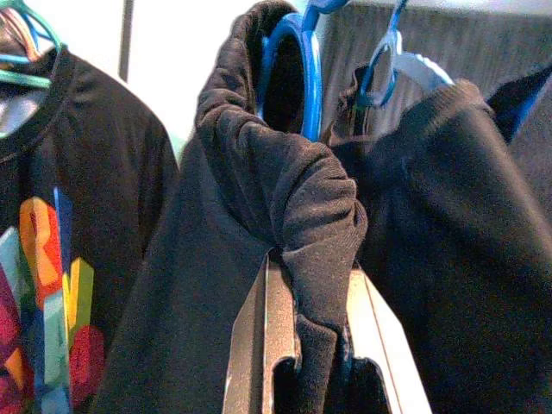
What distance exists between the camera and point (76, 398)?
422mm

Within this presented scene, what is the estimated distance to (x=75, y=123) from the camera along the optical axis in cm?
36.9

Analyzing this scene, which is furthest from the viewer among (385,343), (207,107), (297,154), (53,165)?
(53,165)

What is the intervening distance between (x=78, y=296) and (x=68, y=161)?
0.159 metres

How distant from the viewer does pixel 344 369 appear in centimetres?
6.7

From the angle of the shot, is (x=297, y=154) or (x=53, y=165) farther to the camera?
(x=53, y=165)

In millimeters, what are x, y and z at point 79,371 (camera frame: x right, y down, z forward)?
(-238, 204, 425)

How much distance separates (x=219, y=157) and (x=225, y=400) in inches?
3.11

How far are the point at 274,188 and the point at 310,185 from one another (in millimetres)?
16

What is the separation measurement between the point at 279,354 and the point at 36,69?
1.272ft

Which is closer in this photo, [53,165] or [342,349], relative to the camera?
[342,349]

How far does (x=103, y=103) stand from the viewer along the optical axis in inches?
15.66

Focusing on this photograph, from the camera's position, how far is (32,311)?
0.358 meters

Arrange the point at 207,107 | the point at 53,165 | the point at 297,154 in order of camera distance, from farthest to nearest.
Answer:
1. the point at 53,165
2. the point at 207,107
3. the point at 297,154

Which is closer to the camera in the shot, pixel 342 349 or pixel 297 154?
pixel 342 349

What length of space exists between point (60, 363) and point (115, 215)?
0.557ft

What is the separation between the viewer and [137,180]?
0.446m

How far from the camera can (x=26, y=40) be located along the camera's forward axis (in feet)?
1.091

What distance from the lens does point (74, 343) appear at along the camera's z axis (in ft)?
1.359

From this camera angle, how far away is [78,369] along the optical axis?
425mm

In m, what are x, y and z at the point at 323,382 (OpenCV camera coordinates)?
(0.009, 0.034, 0.066)

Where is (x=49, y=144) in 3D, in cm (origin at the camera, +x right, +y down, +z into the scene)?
(-22.5, -5.8, 34.8)

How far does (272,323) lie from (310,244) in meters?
0.019
